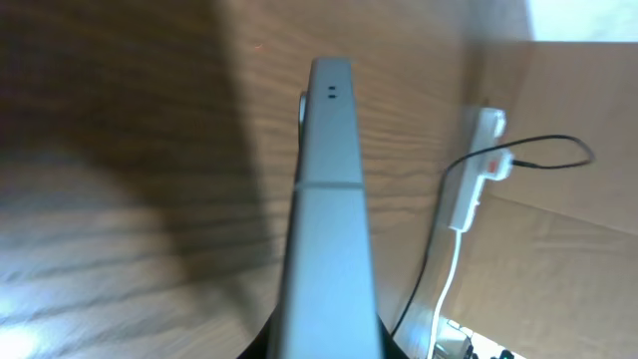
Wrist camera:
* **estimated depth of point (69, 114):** 85 mm
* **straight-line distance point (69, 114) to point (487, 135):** 529 mm
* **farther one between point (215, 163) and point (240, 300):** point (240, 300)
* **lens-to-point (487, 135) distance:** 499 mm
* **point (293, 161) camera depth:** 165 mm
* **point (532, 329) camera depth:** 846 mm
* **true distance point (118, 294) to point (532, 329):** 1031 mm
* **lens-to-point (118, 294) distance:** 109 mm
